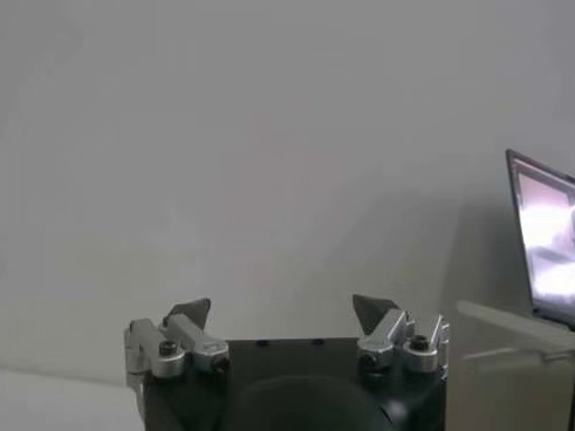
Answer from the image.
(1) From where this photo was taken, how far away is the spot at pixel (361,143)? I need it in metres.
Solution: 0.582 m.
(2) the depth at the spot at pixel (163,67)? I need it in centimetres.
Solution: 49.8 cm.
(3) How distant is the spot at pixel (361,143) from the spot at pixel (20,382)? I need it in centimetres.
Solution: 53.7 cm.
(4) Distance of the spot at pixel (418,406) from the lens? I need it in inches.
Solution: 5.1 in.
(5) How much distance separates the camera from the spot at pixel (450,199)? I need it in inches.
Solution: 24.8 in.
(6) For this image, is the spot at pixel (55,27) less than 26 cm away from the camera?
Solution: No.
